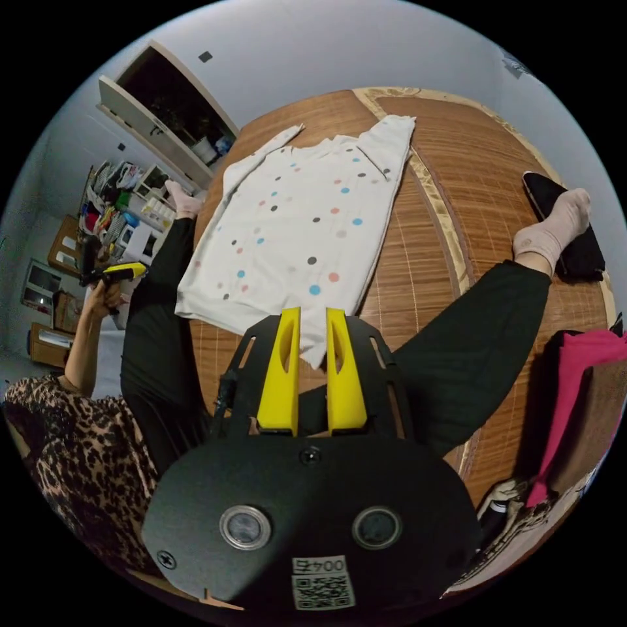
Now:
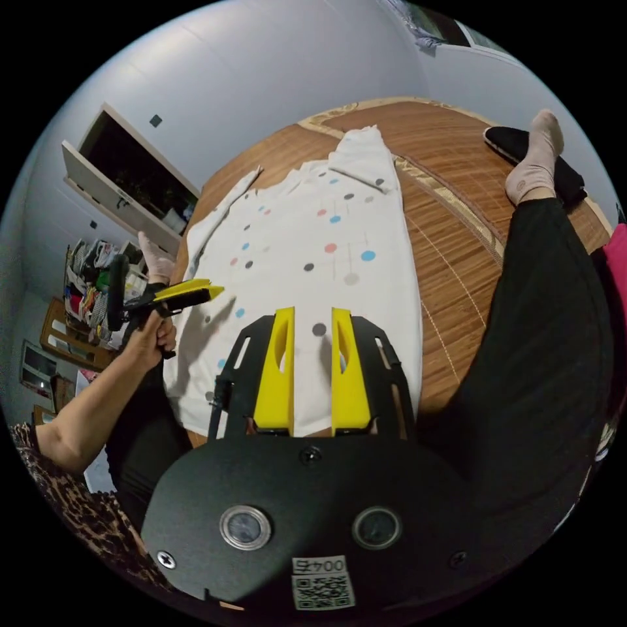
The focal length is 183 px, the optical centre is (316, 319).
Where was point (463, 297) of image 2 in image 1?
[410, 309]
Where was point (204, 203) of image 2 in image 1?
[243, 146]
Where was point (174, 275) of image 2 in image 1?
[202, 209]
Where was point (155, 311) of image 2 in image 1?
moved
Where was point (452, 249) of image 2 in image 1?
[422, 271]
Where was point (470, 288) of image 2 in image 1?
[419, 305]
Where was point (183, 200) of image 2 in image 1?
[218, 129]
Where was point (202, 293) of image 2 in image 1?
moved
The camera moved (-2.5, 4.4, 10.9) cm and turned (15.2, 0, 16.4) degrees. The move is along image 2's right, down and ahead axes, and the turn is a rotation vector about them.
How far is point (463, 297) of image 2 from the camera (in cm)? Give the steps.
In image 1: (410, 309)
Lens distortion: too large to triangulate
Estimated depth ≈ 19.3 cm
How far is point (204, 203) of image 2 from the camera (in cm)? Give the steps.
In image 1: (243, 146)
Lens distortion: too large to triangulate
Estimated depth ≈ 75.5 cm
